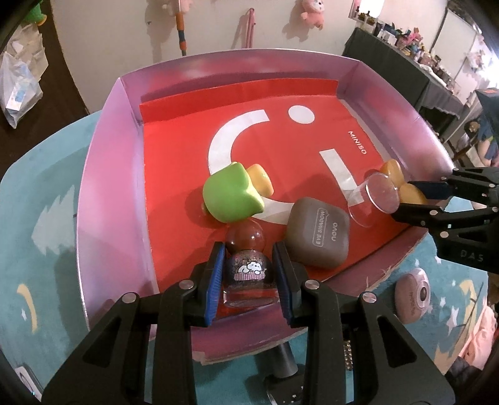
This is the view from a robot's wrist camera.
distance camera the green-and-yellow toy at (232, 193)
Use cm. 11.9 centimeters
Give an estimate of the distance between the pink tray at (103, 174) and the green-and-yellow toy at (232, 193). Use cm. 8.7 centimeters
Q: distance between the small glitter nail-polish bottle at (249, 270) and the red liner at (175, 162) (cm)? 12.0 centimeters
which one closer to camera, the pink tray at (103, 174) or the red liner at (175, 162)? the pink tray
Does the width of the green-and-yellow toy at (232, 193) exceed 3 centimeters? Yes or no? yes
